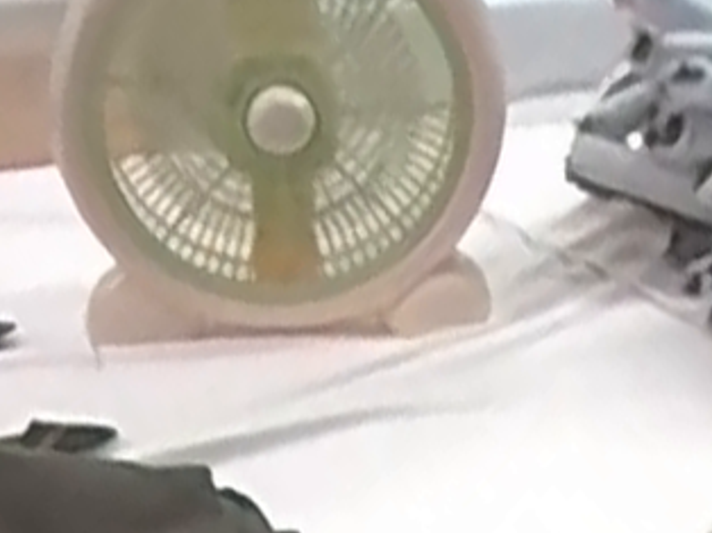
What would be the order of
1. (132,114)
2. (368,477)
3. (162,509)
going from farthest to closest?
(132,114) → (368,477) → (162,509)

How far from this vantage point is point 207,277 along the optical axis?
1059 millimetres

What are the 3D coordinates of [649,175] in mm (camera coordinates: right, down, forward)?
(198, -61, 1136)

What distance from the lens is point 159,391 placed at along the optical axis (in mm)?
975

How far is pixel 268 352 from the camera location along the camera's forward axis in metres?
1.044

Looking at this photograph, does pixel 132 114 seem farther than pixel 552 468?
Yes

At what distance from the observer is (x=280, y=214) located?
3.620 ft

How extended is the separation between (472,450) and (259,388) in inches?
5.59

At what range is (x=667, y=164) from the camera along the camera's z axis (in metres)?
1.109

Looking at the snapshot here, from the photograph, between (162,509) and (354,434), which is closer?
(162,509)

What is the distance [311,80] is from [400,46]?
0.199 ft

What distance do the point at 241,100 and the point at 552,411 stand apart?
10.32 inches

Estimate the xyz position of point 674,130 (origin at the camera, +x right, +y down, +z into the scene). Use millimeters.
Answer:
(204, -87, 1080)

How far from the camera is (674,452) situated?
3.086 feet

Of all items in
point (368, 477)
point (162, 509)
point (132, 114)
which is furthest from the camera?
point (132, 114)

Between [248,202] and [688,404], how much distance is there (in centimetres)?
31.5

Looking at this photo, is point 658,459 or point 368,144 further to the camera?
point 368,144

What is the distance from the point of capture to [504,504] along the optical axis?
85.1 cm

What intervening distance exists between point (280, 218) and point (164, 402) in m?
0.193

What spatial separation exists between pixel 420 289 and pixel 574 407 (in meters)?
0.127

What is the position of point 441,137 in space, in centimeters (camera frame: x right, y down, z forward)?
(5.6, -8.5, 110.5)

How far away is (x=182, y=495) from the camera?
0.683 m

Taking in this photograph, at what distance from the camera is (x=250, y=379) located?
1.002m
